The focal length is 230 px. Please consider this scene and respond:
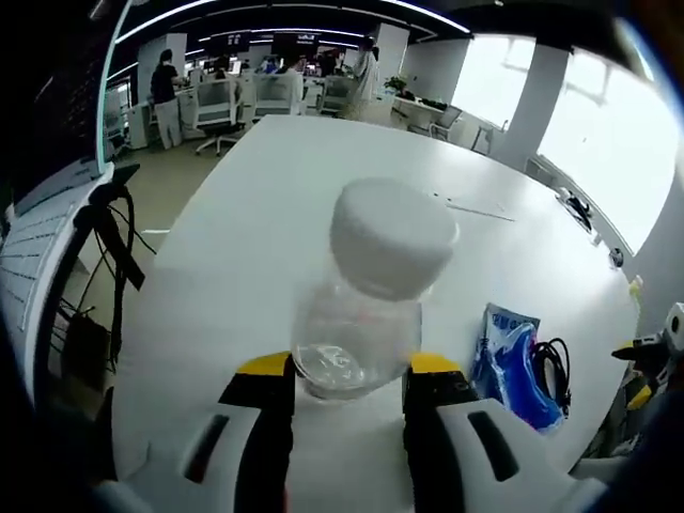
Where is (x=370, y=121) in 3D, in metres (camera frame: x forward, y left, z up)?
(2.703, -0.298, 1.839)

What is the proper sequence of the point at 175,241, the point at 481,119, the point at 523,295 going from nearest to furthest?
1. the point at 175,241
2. the point at 523,295
3. the point at 481,119

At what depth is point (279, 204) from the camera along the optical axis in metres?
0.333

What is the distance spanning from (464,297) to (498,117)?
3.730 m

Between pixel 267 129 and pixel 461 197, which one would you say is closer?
pixel 461 197

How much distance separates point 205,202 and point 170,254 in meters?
0.119

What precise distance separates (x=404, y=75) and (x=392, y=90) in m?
3.109

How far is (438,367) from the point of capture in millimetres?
89

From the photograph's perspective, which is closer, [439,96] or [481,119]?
[481,119]

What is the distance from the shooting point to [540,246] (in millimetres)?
421

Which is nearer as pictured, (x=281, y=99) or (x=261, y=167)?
(x=261, y=167)

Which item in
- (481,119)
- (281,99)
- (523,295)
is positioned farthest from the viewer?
(481,119)

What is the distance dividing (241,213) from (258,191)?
63 mm

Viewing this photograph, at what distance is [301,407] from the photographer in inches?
6.05

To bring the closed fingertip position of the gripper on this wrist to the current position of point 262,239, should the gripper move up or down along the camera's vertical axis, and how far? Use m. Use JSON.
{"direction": "up", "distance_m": 0.070}

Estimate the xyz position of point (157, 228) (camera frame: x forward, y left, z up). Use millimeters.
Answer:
(1208, 1409, 198)

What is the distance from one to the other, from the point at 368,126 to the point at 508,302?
78.9 cm

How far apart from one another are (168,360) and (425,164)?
697 millimetres

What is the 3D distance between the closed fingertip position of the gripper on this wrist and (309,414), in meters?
0.091

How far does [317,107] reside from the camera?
2396 millimetres

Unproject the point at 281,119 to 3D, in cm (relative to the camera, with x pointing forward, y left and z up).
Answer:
(71.4, 25.3, 51.3)

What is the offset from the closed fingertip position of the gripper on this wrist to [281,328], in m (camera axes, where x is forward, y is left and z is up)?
(0.077, 0.062, -0.020)

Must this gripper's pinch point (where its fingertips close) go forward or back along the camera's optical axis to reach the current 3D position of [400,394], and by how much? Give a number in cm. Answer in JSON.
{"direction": "forward", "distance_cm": 4.9}

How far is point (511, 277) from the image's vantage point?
314mm

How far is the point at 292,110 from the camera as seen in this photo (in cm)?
202.3

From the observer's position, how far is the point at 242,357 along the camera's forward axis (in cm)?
17.3

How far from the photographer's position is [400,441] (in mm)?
141
